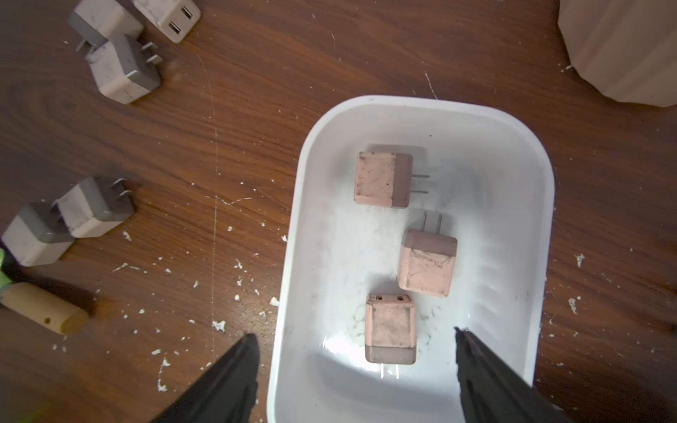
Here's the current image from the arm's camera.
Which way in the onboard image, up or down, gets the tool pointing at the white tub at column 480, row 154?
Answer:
Up
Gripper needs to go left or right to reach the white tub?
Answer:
Right
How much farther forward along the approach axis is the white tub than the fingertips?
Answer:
Around 13.6 centimeters
